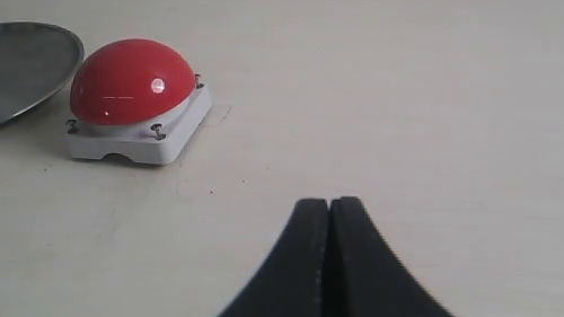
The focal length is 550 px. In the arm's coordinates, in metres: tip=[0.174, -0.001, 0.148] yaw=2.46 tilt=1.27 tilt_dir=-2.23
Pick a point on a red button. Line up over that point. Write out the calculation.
Red button: pixel (134, 81)
Going straight down, the gripper lands: below the image
Error right in the image ≈ -0.141 m
Error up in the image ≈ 0.242 m
Image right, in the arm's axes = (cos(yaw), sin(yaw)) = (cos(2.46), sin(2.46)) = (-0.777, 0.630)
Image up, in the arm's axes = (-sin(yaw), cos(yaw)) = (-0.630, -0.777)
Move = error right × image right + error up × image up = -0.141 × (-0.777, 0.630) + 0.242 × (-0.630, -0.777) = (-0.043, -0.277) m
Target = tip + move = (0.174, -0.001) + (-0.043, -0.277) = (0.131, -0.278) m
Length of the move = √((-0.043)² + (-0.277)²) = 0.280 m
Lined up to begin with (within 0.02 m)? 0.280 ≥ 0.02, so no
